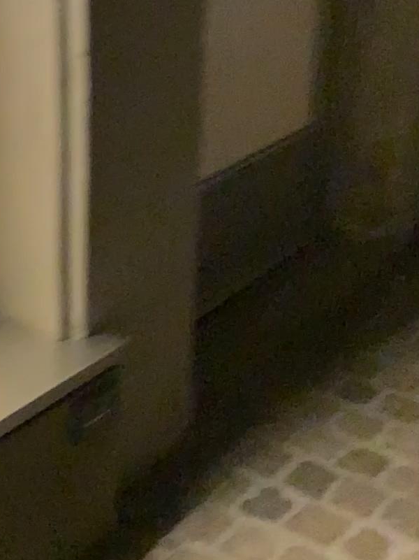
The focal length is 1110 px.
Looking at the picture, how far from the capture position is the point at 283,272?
299 cm

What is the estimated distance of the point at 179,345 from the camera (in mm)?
2153

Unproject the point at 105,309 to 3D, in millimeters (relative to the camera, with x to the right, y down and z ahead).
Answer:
(-184, 51, 1954)

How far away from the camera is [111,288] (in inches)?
76.9

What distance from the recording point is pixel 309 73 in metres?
2.98

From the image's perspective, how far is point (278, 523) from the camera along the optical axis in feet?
6.75

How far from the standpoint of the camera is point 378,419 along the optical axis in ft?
7.81

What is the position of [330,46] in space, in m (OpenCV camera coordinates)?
(0.33, -0.64, 3.02)

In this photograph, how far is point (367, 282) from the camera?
116 inches

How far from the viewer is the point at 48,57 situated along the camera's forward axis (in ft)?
5.43

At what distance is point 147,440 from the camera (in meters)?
2.16
